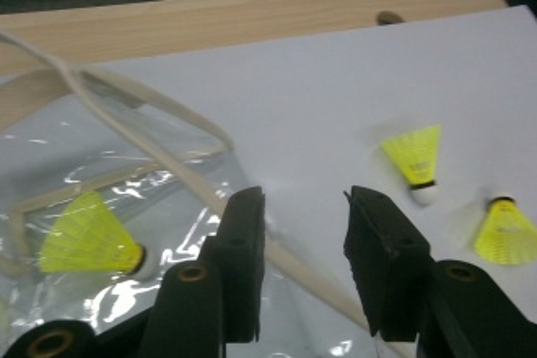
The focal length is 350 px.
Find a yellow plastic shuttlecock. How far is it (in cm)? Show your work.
Location: (511, 243)
Opposite edges: (487, 218), (526, 261)
Apparent size = √((526 − 487)² + (261 − 218)²) = 58 px
True size ≈ 6.0 cm
Depth = focal length × true size / apparent size = 350 × 6.0 / 58 = 36.2 cm
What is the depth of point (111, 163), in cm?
33.5
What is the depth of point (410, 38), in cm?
48.9
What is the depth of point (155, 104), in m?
0.233
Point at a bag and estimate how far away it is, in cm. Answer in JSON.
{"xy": [62, 142], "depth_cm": 33.5}
